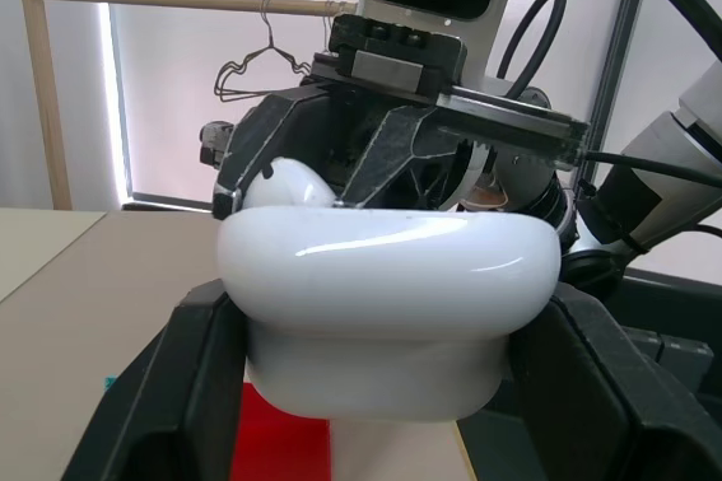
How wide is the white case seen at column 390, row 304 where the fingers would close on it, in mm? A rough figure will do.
45 mm

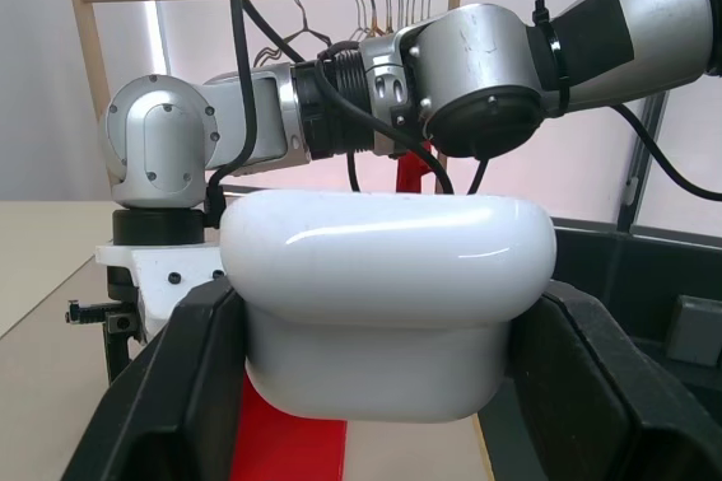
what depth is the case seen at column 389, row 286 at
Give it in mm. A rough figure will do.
77 mm

